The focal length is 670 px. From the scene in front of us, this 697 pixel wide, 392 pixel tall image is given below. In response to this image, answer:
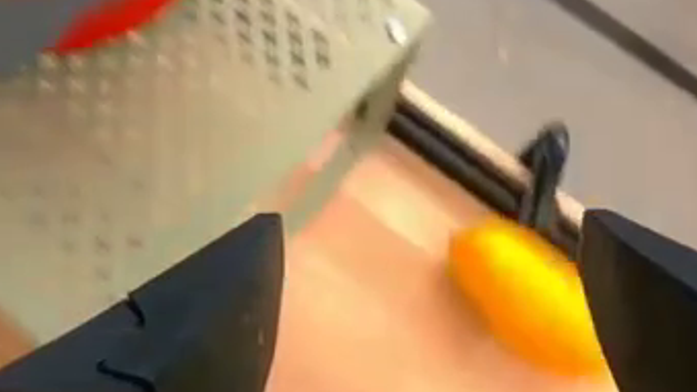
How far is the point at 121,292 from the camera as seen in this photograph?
248mm

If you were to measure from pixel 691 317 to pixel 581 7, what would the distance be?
5.930 feet

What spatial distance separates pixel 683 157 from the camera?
157.1 cm

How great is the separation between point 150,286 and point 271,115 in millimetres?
209

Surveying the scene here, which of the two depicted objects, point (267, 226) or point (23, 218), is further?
point (23, 218)

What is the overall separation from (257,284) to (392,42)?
0.241 metres

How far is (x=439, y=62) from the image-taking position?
61.18 inches

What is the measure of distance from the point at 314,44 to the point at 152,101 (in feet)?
0.250

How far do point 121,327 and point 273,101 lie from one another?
0.732ft

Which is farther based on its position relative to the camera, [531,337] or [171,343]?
[531,337]

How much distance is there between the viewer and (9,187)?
0.833ft

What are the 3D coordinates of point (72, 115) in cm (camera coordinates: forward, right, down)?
(26.8, -10.9, -3.2)

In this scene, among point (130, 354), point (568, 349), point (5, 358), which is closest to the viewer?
point (130, 354)

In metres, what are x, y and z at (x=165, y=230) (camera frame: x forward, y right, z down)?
(0.259, -0.069, 0.013)

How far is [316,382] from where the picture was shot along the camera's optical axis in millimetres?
380

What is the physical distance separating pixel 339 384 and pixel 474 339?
8.6cm

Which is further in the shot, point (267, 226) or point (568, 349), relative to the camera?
point (568, 349)

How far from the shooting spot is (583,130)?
155.0 cm

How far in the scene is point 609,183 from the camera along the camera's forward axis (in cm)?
150.5

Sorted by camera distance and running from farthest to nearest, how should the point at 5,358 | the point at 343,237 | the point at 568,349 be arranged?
the point at 343,237 > the point at 568,349 > the point at 5,358

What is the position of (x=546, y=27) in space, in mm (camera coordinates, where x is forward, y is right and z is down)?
(1655, 508, -430)

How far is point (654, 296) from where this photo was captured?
8.3cm

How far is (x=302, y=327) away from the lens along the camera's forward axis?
15.35 inches
